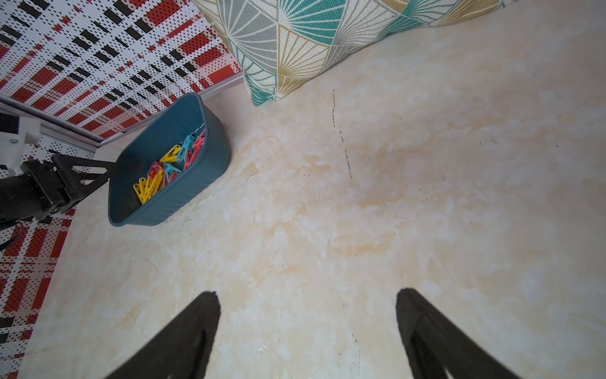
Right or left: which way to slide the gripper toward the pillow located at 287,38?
Left
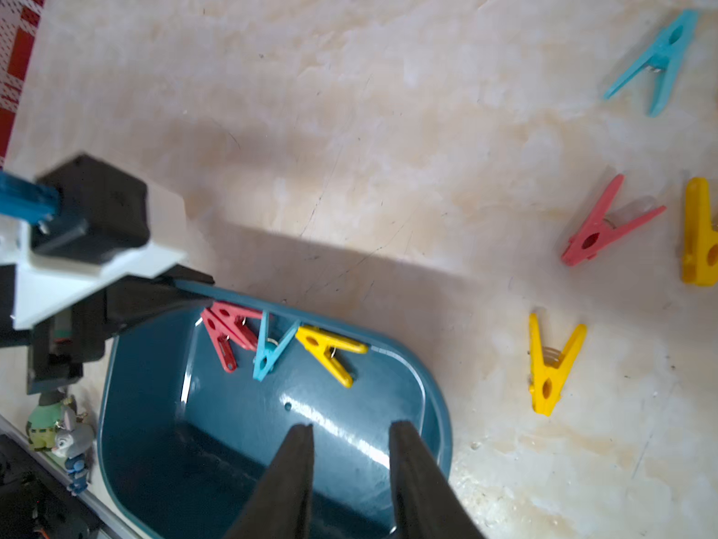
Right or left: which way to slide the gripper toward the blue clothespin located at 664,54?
Right
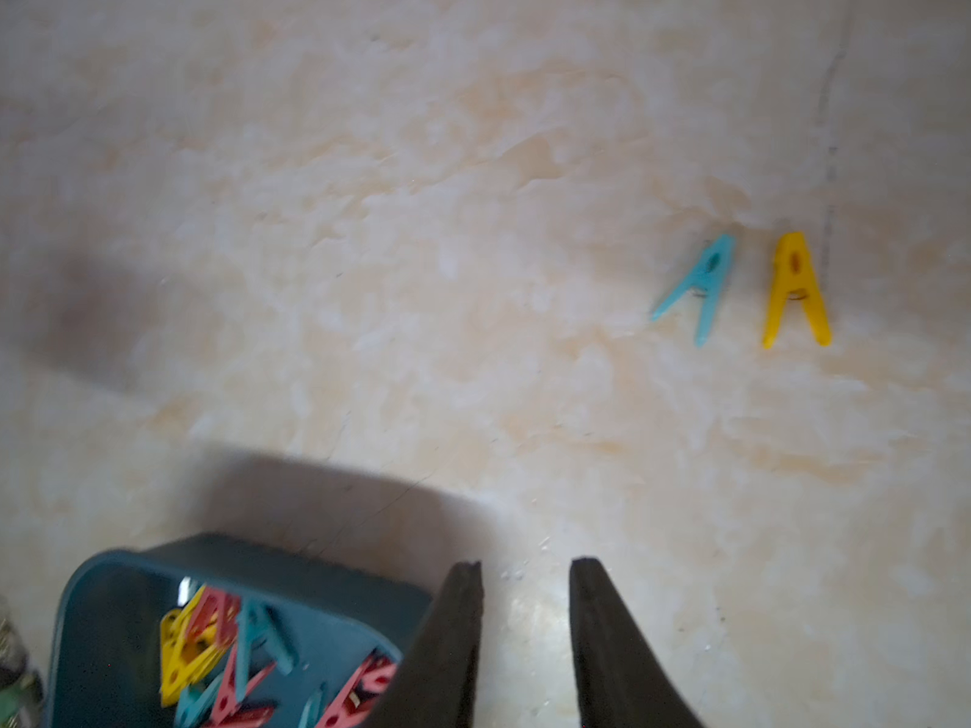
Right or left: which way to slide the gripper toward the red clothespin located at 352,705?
Left
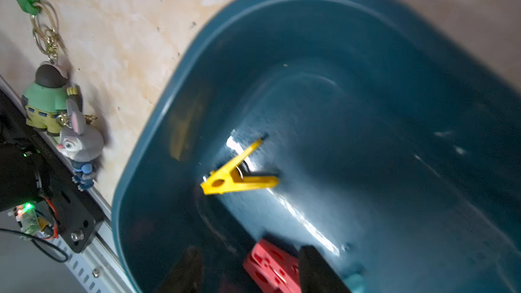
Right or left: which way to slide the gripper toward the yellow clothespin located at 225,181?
Left
